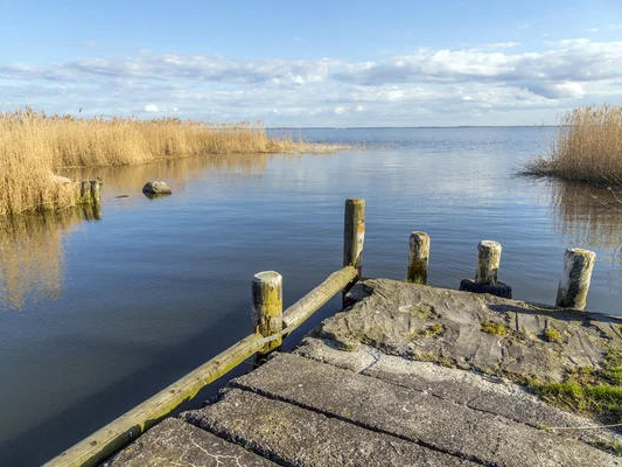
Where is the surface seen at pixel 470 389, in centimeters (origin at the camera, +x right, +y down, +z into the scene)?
(134, 131, 375)

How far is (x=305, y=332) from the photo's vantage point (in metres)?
6.16

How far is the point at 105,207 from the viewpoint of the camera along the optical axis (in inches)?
568

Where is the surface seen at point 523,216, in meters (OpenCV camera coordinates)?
(6.23, -0.50, 13.19)

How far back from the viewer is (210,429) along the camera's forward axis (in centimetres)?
312

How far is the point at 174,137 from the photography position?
29024mm

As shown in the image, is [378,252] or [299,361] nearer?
[299,361]

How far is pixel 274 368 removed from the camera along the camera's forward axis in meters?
3.99

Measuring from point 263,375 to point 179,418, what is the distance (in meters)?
0.82

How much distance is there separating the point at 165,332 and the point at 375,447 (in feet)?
12.8

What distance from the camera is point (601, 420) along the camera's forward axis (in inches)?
132

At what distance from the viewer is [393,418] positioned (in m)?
3.25

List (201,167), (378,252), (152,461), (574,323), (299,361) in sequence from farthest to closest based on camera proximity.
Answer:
(201,167) → (378,252) → (574,323) → (299,361) → (152,461)

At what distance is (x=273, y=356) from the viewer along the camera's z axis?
4.31 metres

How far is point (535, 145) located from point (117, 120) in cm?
4520

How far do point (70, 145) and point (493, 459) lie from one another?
23880mm

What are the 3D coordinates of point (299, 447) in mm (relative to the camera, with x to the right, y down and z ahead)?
(-79, 1418, 2919)

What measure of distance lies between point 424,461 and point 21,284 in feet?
24.3

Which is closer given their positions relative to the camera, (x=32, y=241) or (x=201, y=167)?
(x=32, y=241)

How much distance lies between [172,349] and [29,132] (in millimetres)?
10454

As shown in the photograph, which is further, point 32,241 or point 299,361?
point 32,241

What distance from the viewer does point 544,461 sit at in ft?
9.42

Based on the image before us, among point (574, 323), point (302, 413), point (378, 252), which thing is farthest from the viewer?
point (378, 252)
